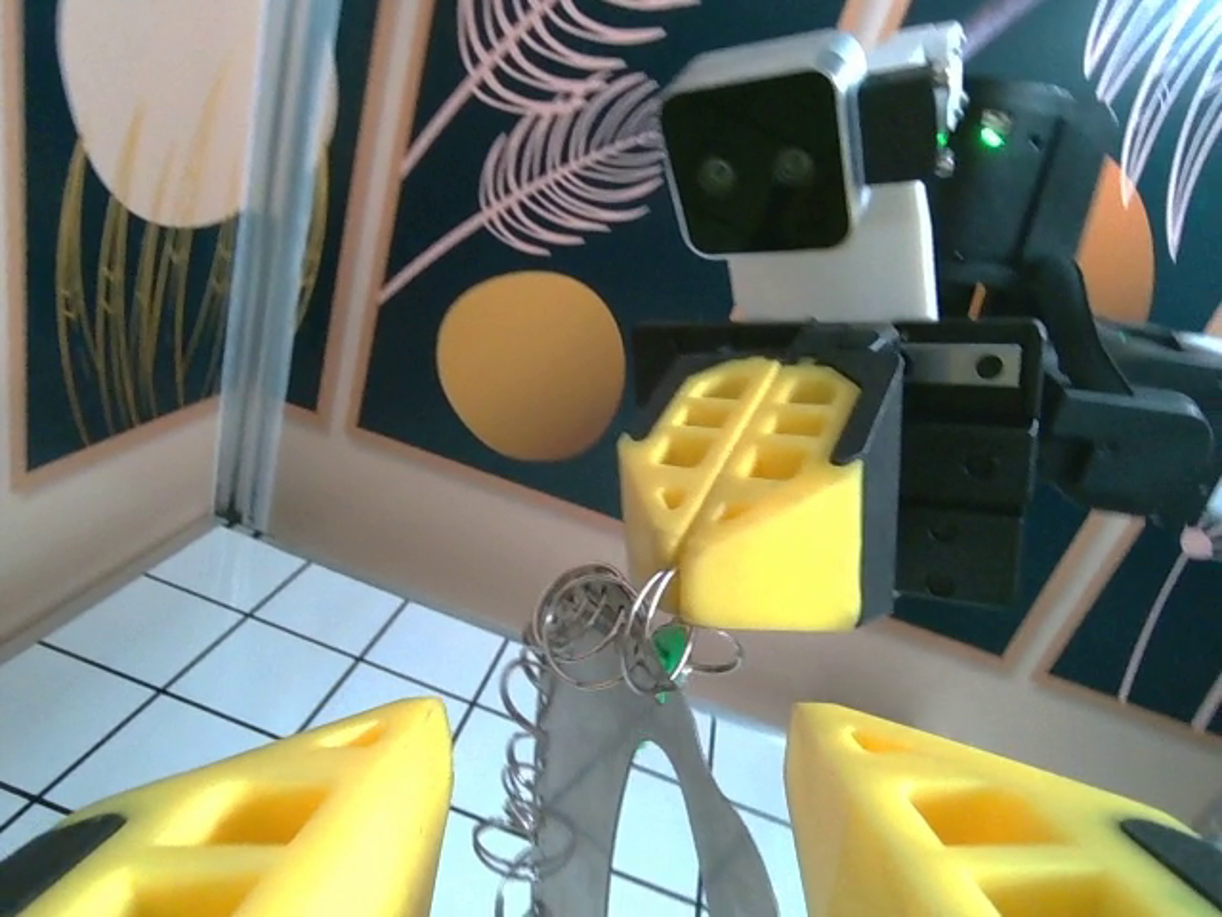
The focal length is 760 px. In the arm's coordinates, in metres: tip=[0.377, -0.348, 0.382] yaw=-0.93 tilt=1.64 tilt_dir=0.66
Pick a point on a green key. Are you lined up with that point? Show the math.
Green key: pixel (663, 654)
Going straight down, the gripper lands: below the image
Error right in the image ~ 0.012 m
Error up in the image ~ 0.037 m
Image right, in the arm's axes = (cos(yaw), sin(yaw)) = (cos(-0.93), sin(-0.93)) = (0.598, -0.802)
Image up, in the arm's axes = (-sin(yaw), cos(yaw)) = (0.802, 0.598)
Move = error right * image right + error up * image up = 0.012 * (0.598, -0.802) + 0.037 * (0.802, 0.598) = (0.037, 0.013) m
Target = tip + move = (0.377, -0.348) + (0.037, 0.013) = (0.414, -0.335) m
Length of the move = sqrt(0.037**2 + 0.013**2) = 0.039 m
Lined up (within 0.02 m)? 0.039 >= 0.02, so no
